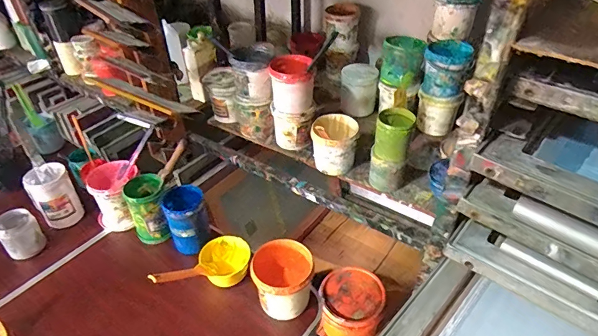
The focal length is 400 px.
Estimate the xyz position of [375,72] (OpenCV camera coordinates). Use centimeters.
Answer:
(23.4, -29.1, 122.5)

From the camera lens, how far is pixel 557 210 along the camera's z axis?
0.445 metres

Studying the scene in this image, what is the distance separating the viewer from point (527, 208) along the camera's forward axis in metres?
0.461

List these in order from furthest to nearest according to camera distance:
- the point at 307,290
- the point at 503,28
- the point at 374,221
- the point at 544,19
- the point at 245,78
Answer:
the point at 245,78 > the point at 374,221 > the point at 307,290 > the point at 544,19 > the point at 503,28

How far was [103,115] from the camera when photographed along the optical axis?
148.5 cm

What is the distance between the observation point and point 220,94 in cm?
122.5

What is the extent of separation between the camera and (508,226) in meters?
0.488

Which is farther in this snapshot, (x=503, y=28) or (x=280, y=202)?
(x=280, y=202)

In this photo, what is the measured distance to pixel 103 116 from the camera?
4.907 feet

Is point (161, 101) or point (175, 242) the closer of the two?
point (175, 242)

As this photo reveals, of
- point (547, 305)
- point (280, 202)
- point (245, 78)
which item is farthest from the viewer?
point (280, 202)

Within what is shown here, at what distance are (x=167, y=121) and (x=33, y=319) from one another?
571 millimetres

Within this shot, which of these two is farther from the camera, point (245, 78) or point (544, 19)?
point (245, 78)

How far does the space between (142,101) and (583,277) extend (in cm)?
103.4

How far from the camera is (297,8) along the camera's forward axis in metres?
1.515

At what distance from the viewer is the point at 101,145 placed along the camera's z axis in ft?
4.891

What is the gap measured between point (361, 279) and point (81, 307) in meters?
0.840

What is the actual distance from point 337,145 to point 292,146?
0.593ft

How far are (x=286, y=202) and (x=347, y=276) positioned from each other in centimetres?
39.9

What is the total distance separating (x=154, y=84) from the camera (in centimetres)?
102.5

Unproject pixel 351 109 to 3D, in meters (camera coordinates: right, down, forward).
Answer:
(0.166, -0.187, 1.281)

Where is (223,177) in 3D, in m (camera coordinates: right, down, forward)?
(-0.249, 0.032, 1.323)
